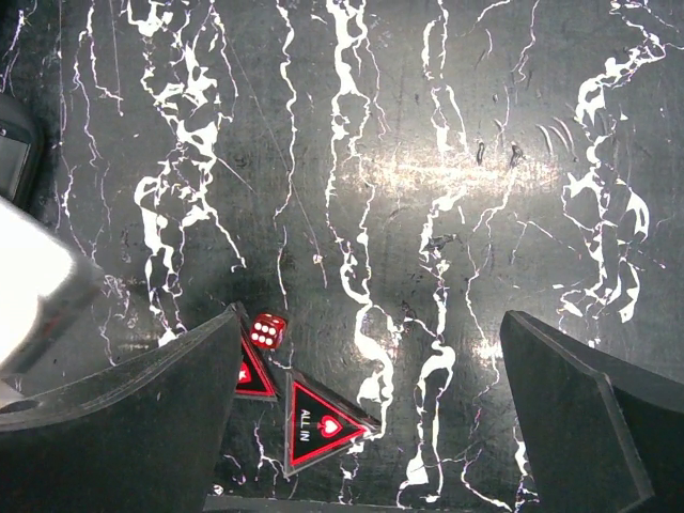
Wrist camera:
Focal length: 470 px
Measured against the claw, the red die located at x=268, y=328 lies left.
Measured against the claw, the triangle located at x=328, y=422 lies left.
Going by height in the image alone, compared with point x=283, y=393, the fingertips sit higher.
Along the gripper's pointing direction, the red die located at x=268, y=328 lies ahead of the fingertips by 7.0 cm.
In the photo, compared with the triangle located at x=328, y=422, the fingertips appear higher.
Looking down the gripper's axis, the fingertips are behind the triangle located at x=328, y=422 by 2.9 cm.
